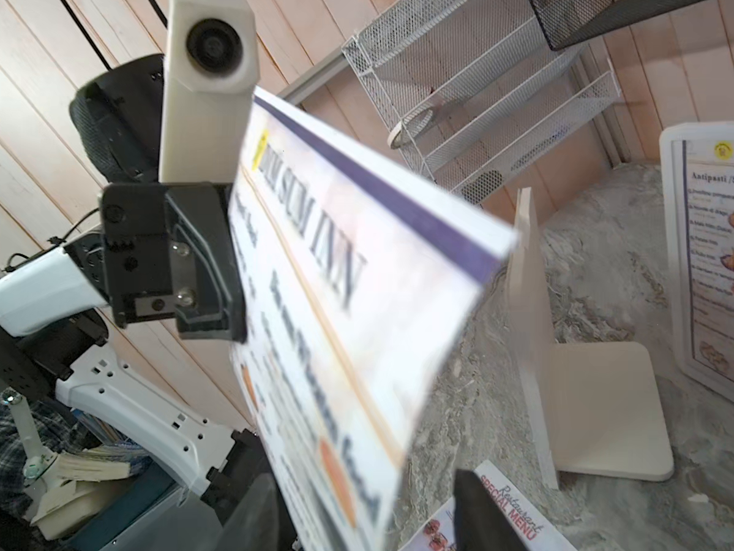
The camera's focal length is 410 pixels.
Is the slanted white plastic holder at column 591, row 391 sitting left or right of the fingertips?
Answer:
The slanted white plastic holder at column 591, row 391? right.
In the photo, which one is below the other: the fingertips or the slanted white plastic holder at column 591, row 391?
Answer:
In the photo, the fingertips are below the slanted white plastic holder at column 591, row 391.
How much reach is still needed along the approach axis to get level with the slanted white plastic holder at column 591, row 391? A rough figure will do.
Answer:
About 11 inches along the axis.
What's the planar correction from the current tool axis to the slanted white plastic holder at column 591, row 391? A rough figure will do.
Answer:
It's 9 inches to the right and 9 inches down.
